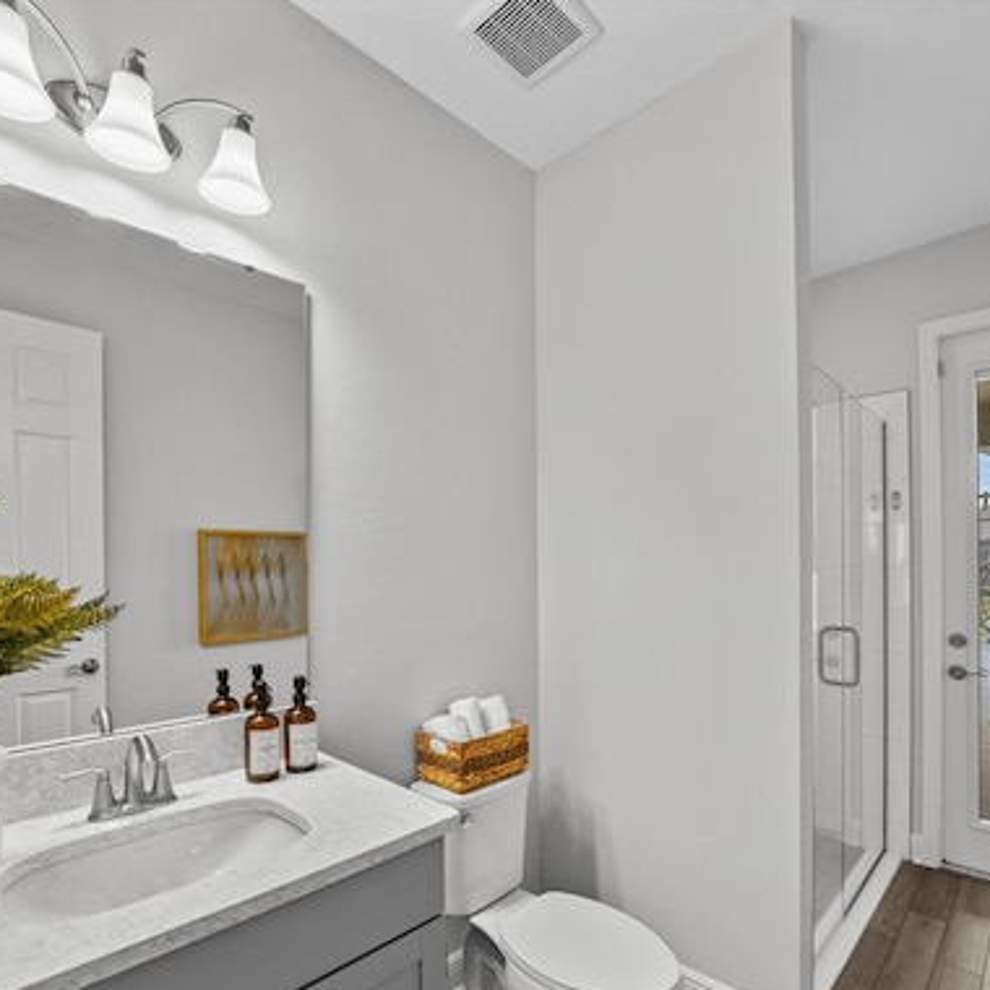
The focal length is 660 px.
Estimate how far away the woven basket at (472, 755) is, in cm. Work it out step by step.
Edge pixels: (416, 762), (530, 756)
Physical size ≈ 30.1 cm
Size in pixels = √((530 − 416)² + (762 − 756)²) = 114 px
Distance from the camera = focal length × physical size ÷ size in pixels = 660 × 30.1 ÷ 114 = 174.3 cm
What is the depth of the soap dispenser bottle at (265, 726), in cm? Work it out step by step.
Edge pixels: (263, 681), (263, 782)
Physical size ≈ 21.1 cm
Size in pixels = 782 − 681 = 101 px
Distance from the camera = focal length × physical size ÷ size in pixels = 660 × 21.1 ÷ 101 = 137.9 cm
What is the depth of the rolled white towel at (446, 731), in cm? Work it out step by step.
Edge pixels: (427, 720), (471, 738)
Physical size ≈ 13.1 cm
Size in pixels = √((471 − 427)² + (738 − 720)²) = 48 px
Distance from the camera = focal length × physical size ÷ size in pixels = 660 × 13.1 ÷ 48 = 180.1 cm
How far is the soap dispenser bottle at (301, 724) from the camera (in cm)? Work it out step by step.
Edge pixels: (299, 674), (301, 772)
Physical size ≈ 21.4 cm
Size in pixels = √((301 − 299)² + (772 − 674)²) = 98 px
Distance from the camera = focal length × physical size ÷ size in pixels = 660 × 21.4 ÷ 98 = 144.1 cm
